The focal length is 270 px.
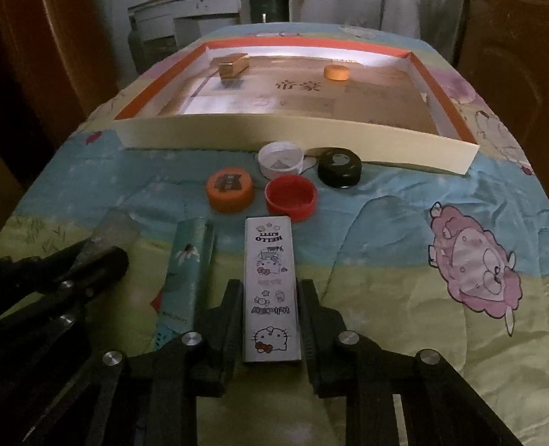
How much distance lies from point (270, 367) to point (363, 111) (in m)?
0.222

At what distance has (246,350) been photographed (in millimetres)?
103

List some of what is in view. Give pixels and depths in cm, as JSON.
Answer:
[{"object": "tray", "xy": [278, 134], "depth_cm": 18.1}, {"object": "teal box", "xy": [187, 268], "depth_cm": 13.0}, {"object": "white box", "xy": [270, 289], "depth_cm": 11.9}]

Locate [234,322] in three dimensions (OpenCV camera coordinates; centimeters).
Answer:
(-1.4, 3.6, 9.0)

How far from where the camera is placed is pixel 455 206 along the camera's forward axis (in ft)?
0.512

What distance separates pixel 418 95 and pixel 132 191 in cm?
30.5

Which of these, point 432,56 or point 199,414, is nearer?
point 199,414

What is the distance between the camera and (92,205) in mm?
175

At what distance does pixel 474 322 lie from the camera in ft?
0.356

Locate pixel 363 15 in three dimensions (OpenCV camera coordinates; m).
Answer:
(0.667, -1.544, 1.464)

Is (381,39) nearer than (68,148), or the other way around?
(68,148)

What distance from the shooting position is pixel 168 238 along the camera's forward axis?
154 mm

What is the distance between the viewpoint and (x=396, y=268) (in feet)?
0.435

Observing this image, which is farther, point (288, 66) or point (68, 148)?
point (288, 66)

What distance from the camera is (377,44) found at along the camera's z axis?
0.403 m

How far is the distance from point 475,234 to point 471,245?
0.46 inches

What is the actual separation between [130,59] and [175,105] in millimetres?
2680

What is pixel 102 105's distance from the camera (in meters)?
0.285
